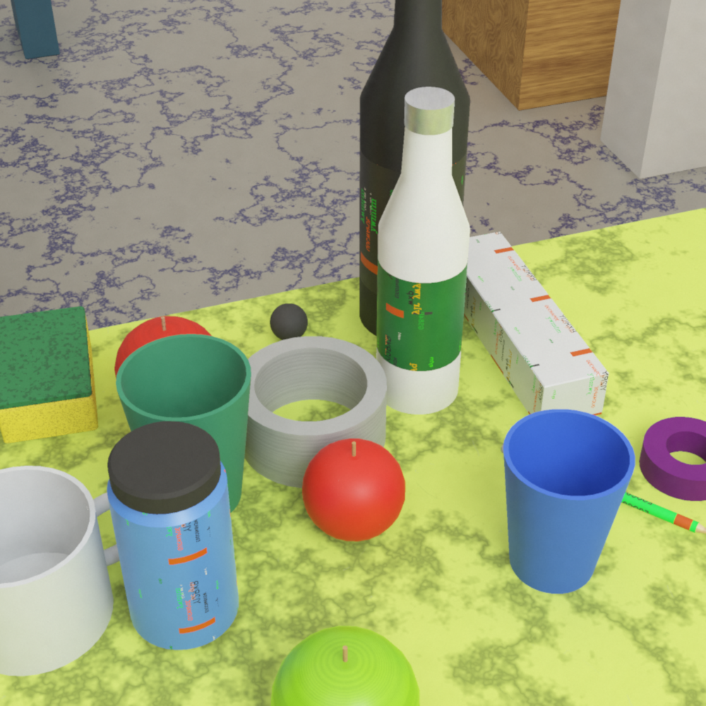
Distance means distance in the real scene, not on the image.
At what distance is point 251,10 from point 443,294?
2.828 m

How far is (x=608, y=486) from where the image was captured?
697 mm

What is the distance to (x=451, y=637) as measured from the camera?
68.3 centimetres

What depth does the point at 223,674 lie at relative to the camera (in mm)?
664

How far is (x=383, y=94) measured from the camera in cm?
78.1

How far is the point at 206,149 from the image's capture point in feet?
9.129

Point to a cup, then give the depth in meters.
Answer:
(555, 522), 0.658 meters

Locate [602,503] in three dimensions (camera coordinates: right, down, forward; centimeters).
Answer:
(13.8, 8.3, 64.7)

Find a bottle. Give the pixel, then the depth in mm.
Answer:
[423,264], 751 mm

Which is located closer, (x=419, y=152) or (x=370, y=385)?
(x=419, y=152)

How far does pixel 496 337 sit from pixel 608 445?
0.189m

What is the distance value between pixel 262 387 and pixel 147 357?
10.4 cm

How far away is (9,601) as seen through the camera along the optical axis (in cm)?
62.3

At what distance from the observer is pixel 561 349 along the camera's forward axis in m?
0.827

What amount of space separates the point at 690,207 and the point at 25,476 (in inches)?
84.62

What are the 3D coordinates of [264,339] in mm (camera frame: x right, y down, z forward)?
(-68, -10, 899)

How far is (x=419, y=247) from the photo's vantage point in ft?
2.444

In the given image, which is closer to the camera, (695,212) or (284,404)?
(284,404)
